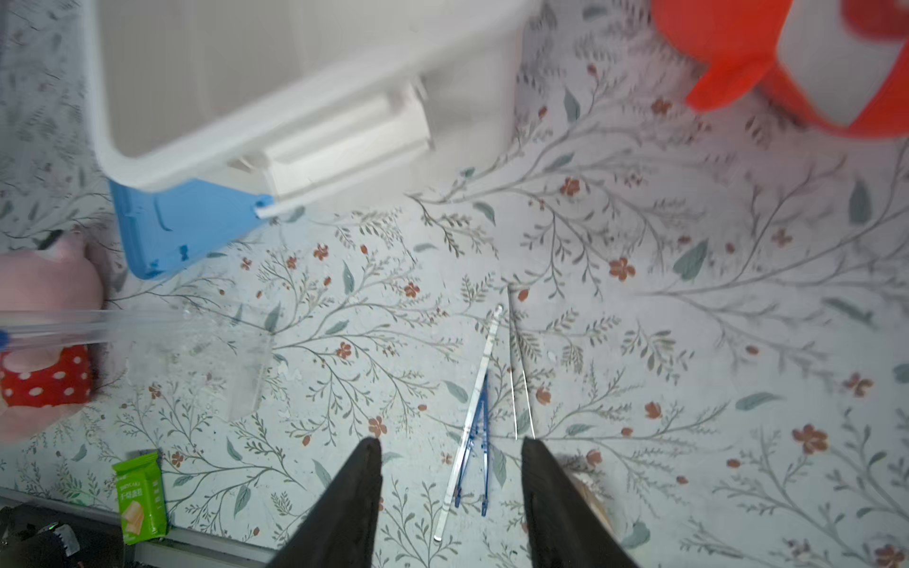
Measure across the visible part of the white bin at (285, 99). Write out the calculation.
Physical size ≈ 22.9 cm
Edge pixels: (89, 108), (512, 108)
Size in the image = 512 - 89 = 423 px
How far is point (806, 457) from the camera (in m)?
0.221
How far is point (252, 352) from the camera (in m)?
0.329
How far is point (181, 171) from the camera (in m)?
0.148
